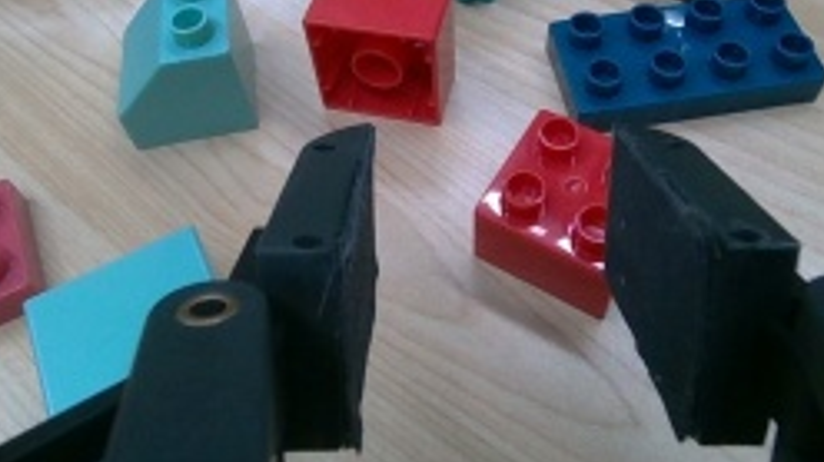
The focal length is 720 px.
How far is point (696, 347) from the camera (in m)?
0.074
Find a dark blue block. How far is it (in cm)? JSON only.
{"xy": [712, 54], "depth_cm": 17.7}
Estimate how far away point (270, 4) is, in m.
0.215
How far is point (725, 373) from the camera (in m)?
0.074
